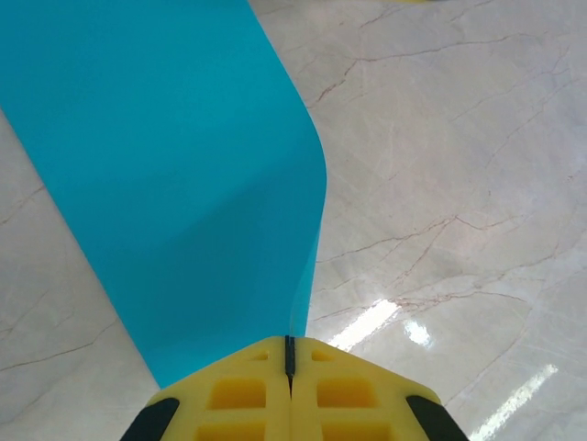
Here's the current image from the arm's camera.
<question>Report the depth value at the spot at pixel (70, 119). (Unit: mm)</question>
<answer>128 millimetres</answer>
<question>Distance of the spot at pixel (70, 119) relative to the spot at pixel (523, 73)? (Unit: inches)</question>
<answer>8.5 inches</answer>
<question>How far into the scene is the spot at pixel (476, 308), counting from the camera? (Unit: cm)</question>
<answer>17.2 centimetres</answer>
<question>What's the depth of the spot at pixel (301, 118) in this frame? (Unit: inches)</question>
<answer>6.0 inches</answer>
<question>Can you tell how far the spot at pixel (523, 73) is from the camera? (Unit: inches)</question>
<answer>7.4 inches</answer>
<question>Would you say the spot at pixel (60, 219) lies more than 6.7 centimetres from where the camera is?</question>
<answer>yes</answer>
